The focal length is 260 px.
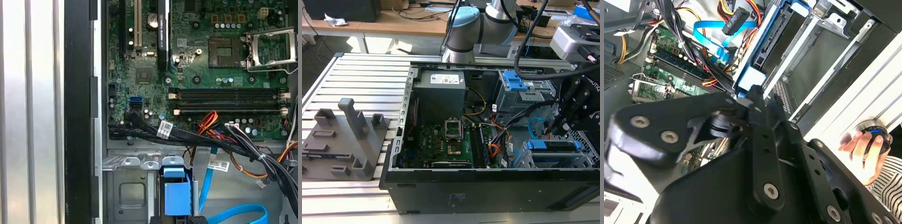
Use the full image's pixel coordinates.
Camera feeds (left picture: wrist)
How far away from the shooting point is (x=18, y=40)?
0.384m

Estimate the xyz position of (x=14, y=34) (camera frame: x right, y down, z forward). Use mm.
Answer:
(-191, -109, 385)

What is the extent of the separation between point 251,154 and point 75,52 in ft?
0.707

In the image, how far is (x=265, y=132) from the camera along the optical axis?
350 mm

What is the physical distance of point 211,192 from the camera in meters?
0.360

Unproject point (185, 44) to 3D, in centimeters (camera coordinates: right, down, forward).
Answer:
(5.0, -9.1, 36.1)

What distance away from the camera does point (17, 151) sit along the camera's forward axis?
37.2 cm

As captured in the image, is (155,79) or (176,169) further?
(155,79)

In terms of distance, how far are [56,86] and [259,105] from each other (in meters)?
0.280

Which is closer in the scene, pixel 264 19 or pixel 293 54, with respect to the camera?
pixel 293 54

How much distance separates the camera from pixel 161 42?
292 millimetres

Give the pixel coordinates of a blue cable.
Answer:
(259, 222)

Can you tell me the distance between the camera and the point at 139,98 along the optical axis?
0.350 m

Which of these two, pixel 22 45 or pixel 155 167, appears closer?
pixel 155 167

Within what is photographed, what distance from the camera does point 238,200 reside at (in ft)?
1.177

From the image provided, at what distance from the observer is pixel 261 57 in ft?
1.170

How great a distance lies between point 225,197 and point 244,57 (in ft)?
0.642

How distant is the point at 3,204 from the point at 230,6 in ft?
1.373
